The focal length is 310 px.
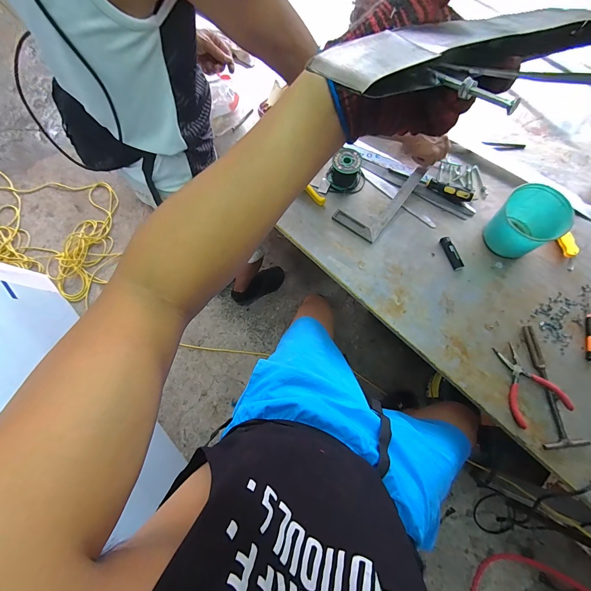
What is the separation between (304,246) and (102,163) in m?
0.46

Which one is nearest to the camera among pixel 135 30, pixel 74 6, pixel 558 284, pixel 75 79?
pixel 74 6

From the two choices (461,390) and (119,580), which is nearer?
(119,580)

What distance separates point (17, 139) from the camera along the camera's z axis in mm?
1800

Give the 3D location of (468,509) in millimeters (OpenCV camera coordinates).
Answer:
(657, 810, 1181)

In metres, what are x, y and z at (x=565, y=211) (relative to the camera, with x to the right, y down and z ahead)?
(0.526, -0.163, 0.607)

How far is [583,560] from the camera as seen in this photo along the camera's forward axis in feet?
3.64

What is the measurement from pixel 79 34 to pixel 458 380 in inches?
31.76

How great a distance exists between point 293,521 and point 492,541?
1.42m

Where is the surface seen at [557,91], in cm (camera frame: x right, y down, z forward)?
(74.7, -58.2, 88.9)

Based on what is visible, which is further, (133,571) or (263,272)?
(263,272)

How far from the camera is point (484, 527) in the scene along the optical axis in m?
1.15

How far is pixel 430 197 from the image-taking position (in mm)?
743

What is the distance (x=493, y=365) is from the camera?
620 mm

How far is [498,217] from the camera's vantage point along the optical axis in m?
0.65

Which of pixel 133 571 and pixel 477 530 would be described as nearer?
pixel 133 571

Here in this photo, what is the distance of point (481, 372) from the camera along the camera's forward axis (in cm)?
61.9

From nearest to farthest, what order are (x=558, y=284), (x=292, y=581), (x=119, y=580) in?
(x=119, y=580)
(x=292, y=581)
(x=558, y=284)

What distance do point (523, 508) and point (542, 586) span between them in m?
0.33

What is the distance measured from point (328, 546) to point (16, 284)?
1.51 m

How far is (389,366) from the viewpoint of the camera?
1.36m

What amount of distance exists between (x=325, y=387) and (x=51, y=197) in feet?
6.22

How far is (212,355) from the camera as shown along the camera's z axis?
4.569ft
